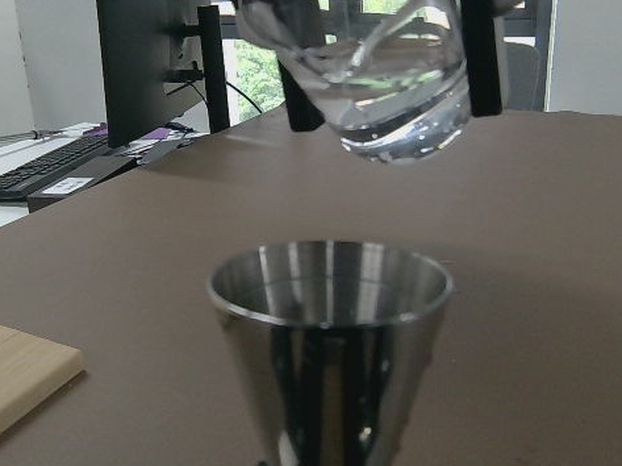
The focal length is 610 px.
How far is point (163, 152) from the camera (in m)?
1.20
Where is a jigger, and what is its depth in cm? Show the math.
Position in the image: (325, 288)
Opposite edges: (234, 360), (429, 360)
Apparent span = 429 - 234 = 195 px
Real span ≈ 4.5 cm
Depth = focal length * real span / apparent span = 610 * 4.5 / 195 = 14.1 cm
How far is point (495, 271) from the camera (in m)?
0.57
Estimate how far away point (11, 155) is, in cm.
146.3
